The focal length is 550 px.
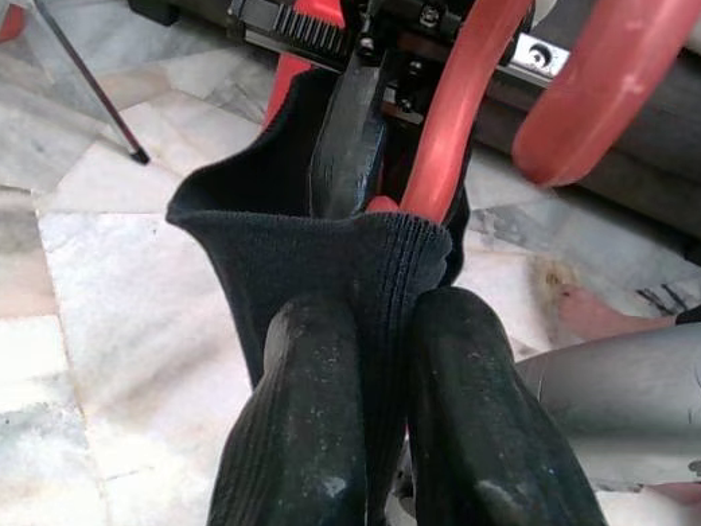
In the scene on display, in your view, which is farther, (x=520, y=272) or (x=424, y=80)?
(x=520, y=272)

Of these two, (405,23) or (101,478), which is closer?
(405,23)

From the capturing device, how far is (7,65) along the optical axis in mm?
1188

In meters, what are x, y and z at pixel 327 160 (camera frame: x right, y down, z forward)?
(-0.006, -0.027, 0.145)

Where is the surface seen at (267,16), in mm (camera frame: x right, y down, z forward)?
(-28, -83, 185)

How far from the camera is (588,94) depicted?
0.210 feet

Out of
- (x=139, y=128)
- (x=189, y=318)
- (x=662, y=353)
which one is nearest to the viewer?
(x=662, y=353)

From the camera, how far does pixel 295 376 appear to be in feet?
0.225

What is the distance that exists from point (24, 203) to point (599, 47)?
44.75 inches

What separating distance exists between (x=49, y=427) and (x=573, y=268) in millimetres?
1106

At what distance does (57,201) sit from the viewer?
101.5cm

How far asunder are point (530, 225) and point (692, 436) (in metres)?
1.106

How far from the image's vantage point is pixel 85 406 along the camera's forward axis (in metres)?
0.825

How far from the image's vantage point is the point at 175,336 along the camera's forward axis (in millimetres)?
910

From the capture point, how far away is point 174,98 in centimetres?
121.6

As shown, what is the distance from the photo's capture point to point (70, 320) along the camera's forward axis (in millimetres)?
894

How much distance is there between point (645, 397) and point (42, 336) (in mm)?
881

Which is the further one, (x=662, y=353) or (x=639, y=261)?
(x=639, y=261)

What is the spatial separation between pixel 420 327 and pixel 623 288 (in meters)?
1.345

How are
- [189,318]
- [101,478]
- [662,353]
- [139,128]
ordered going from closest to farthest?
1. [662,353]
2. [101,478]
3. [189,318]
4. [139,128]

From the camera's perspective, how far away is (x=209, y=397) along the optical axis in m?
0.865

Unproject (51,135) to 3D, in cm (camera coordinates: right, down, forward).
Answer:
(-61.1, -26.1, 110.0)

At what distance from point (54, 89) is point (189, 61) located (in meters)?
0.305
